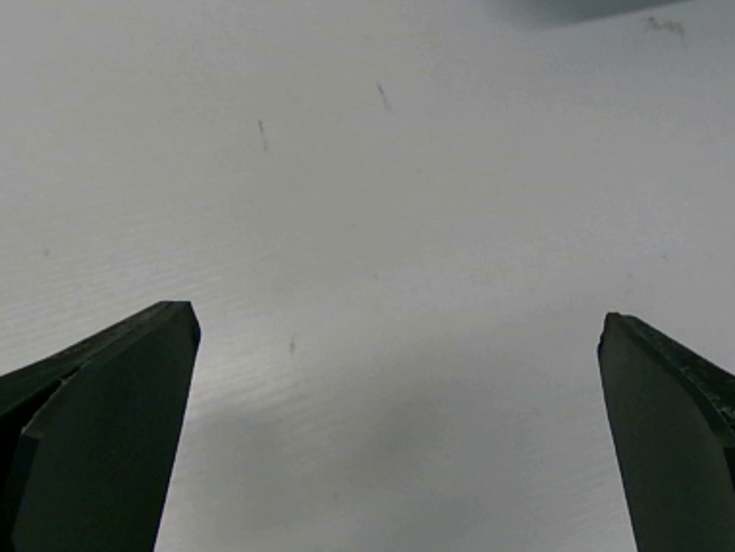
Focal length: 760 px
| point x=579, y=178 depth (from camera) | 0.389 metres. |
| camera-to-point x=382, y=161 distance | 0.375 metres. |
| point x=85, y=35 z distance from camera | 0.365 metres. |
